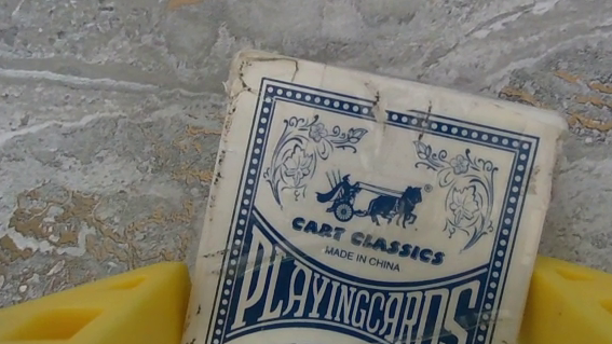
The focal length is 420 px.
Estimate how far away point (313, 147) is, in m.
0.079
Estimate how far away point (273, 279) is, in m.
0.079
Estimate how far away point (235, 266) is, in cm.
7.9
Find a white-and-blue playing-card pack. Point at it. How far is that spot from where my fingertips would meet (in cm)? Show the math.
Where the fingertips would meet: pixel (349, 278), depth ≈ 9.3 cm
White-and-blue playing-card pack: pixel (378, 207), depth ≈ 7.7 cm
Forward = object depth - fingertip depth = 7.7 - 9.3 = -1.6 cm
Right of the fingertips ≈ 0.5 cm
Down from the fingertips ≈ -1.9 cm
Distance = √(forward² + right² + down²) = √((-1.6)² + 0.5² + (-1.9)²) = 2.5 cm
